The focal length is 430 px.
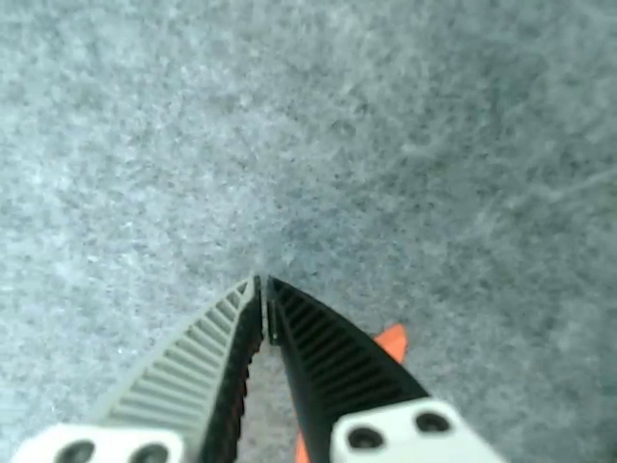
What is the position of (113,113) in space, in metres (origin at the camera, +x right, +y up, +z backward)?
(-0.048, 0.029, -0.107)

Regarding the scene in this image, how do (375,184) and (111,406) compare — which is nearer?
(111,406)

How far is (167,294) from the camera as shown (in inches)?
4.93

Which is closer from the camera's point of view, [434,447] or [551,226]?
[434,447]

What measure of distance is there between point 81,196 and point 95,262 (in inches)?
0.75

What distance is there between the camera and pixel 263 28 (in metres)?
0.101

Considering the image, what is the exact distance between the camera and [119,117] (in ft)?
0.354

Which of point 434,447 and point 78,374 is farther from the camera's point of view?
point 78,374

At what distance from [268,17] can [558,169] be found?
0.082m

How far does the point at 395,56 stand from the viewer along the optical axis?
103 mm

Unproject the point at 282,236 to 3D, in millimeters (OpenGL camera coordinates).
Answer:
(-6, -1, -120)

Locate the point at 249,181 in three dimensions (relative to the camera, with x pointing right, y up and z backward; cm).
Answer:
(-1.5, 1.4, -11.4)

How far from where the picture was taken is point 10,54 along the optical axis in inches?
4.01

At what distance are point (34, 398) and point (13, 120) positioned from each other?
0.086m

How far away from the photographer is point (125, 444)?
0.068 meters

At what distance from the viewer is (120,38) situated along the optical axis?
0.101 metres

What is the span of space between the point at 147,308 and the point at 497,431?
120 millimetres

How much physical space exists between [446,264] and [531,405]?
61 mm

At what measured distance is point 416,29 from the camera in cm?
10.1

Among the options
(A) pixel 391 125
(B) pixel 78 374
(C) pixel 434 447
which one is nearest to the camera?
(C) pixel 434 447

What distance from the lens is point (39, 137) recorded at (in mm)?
109

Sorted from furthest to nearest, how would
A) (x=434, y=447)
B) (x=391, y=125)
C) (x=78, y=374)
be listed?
(x=78, y=374) > (x=391, y=125) > (x=434, y=447)

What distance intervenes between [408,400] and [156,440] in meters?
0.044
